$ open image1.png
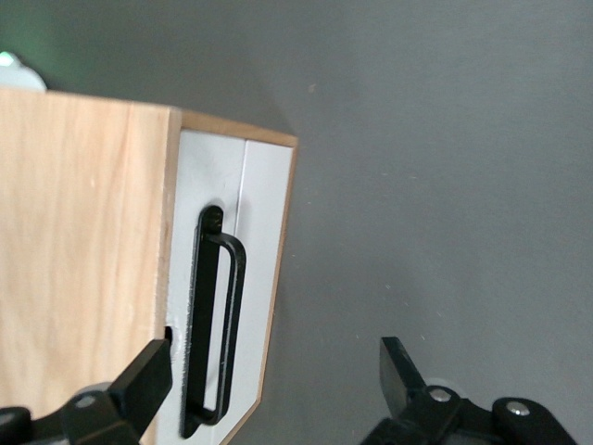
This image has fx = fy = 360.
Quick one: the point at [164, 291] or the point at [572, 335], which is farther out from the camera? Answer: The point at [572, 335].
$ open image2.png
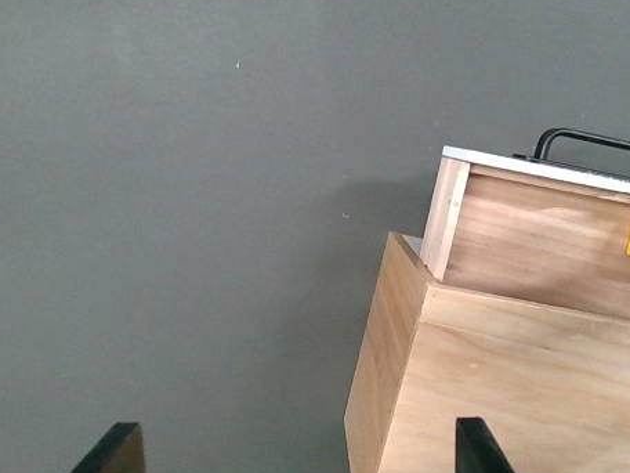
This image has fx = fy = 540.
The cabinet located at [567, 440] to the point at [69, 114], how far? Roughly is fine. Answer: 0.60 meters.
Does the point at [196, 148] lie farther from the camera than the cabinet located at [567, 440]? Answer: Yes.
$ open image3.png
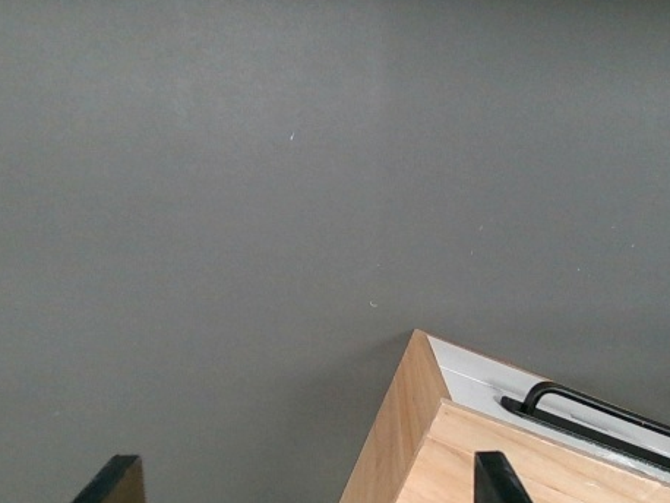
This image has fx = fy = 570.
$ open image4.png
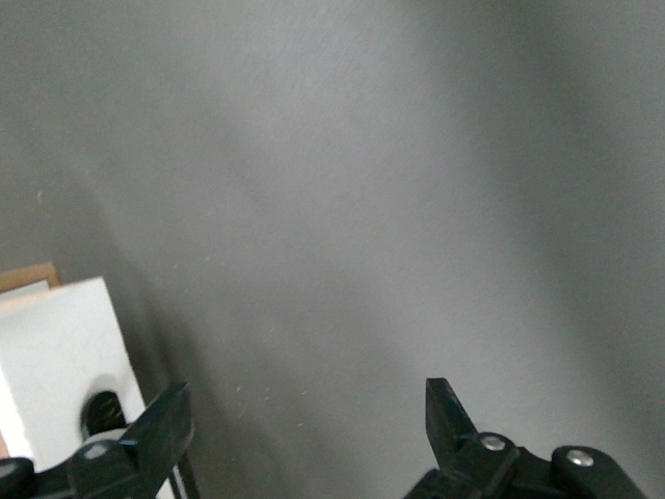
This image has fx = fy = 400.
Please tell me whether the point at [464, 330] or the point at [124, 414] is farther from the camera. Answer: The point at [464, 330].
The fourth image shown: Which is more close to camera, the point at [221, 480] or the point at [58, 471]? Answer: The point at [58, 471].
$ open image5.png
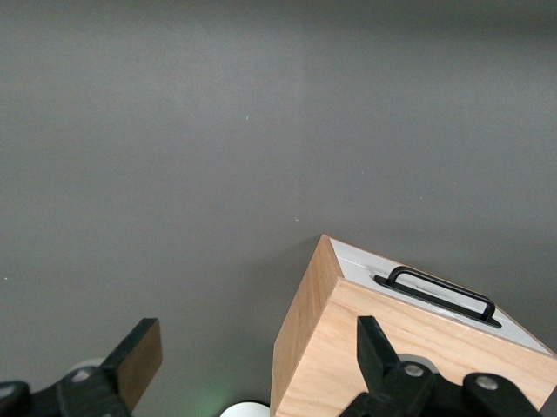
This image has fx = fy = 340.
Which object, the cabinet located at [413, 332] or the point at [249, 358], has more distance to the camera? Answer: The point at [249, 358].
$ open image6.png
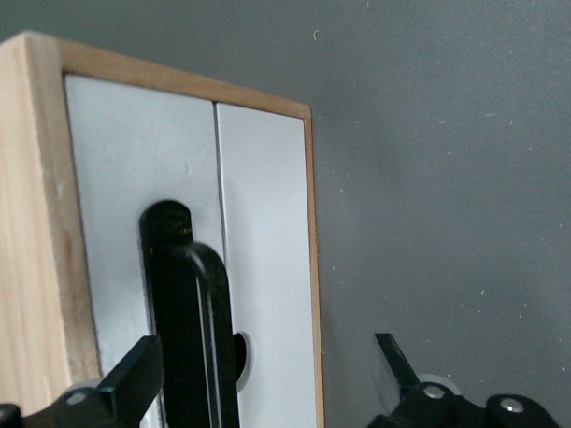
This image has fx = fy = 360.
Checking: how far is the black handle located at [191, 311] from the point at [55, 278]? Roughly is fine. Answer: 0.06 meters.
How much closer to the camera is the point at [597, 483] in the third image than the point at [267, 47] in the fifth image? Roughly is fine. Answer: 0.13 meters.
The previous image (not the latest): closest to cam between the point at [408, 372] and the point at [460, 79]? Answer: The point at [408, 372].
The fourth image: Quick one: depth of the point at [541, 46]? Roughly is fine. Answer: 0.31 meters.
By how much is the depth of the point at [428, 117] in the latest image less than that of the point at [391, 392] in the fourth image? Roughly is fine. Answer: 0.11 meters.
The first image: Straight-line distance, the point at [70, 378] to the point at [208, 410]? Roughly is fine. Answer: 0.11 meters.
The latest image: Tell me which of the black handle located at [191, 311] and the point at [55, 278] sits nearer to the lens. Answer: The point at [55, 278].
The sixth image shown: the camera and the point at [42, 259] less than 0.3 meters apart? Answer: Yes.
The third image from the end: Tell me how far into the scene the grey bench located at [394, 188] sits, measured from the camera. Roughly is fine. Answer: 0.33 meters.
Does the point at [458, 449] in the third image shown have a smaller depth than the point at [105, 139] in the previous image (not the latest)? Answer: Yes.
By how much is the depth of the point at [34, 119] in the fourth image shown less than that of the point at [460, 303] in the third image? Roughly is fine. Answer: 0.31 meters.
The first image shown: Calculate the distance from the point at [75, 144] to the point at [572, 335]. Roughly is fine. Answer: 0.45 meters.
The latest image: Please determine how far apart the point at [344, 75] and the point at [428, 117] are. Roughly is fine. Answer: 0.07 meters.
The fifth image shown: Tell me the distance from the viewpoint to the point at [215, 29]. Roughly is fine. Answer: 0.56 meters.
